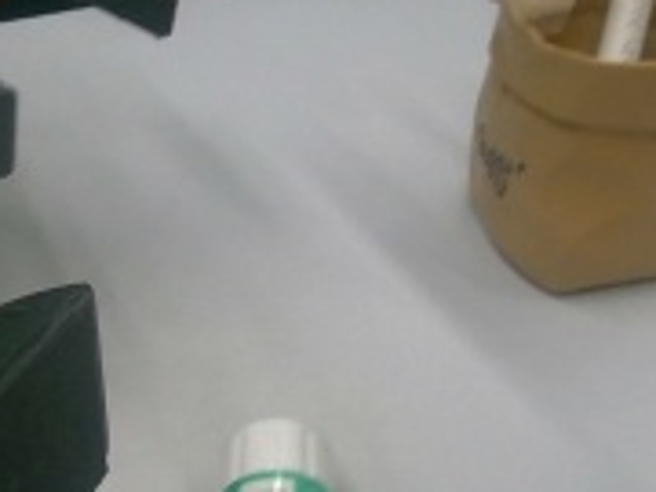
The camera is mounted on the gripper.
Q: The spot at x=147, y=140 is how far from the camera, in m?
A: ~0.328 m.
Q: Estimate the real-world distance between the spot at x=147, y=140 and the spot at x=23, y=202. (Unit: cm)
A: ~5.8 cm.
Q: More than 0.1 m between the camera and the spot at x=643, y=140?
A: Yes.
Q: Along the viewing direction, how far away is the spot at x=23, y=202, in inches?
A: ~11.5 in.
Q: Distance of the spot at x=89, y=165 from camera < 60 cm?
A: Yes.
